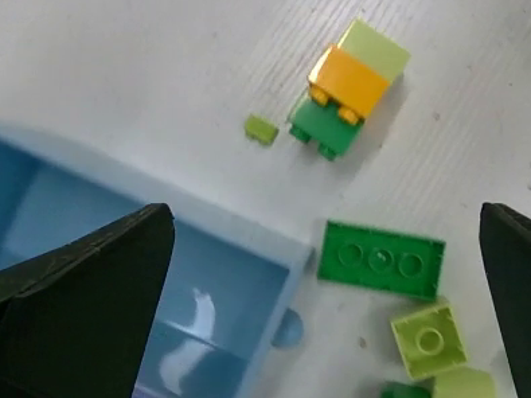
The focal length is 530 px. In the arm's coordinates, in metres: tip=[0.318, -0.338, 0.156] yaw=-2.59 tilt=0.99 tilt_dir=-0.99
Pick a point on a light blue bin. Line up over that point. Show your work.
Light blue bin: pixel (6, 194)
Where the gripper would land: (343, 212)
Gap right in the picture ≈ -0.178 m
Gap up in the picture ≈ 0.010 m
Picture right, in the arm's axes = (cos(yaw), sin(yaw)) = (cos(-2.59), sin(-2.59)) = (-0.852, -0.524)
Picture up, in the arm's axes = (-sin(yaw), cos(yaw)) = (0.524, -0.852)
Move = gap right × picture right + gap up × picture up = -0.178 × (-0.852, -0.524) + 0.010 × (0.524, -0.852) = (0.157, 0.085) m
New position = tip + move = (0.318, -0.338) + (0.157, 0.085) = (0.475, -0.253) m
Length of the move = √(0.157² + 0.085²) = 0.179 m
Lined up before moving (within 0.02 m)? 0.179 ≥ 0.02, so no
